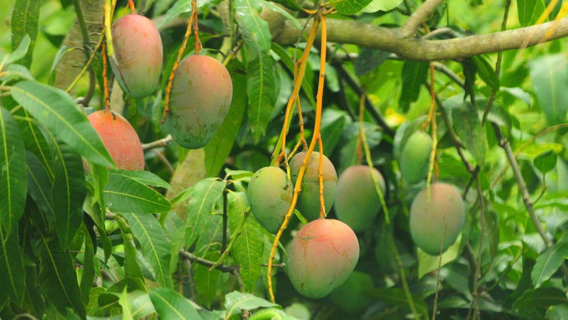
**Question:** What's the distance between the red-blushed mango at <198, 100> and the green leaf at <228, 124>?
A) 14.3 centimeters
B) 31.1 centimeters
**Answer:** B)

**Question:** Tell me how long the red-blushed mango at <198, 100> is, end to end.
A) 7.4 centimeters
B) 10.4 centimeters
C) 14.6 centimeters
D) 20.5 centimeters
**Answer:** B)

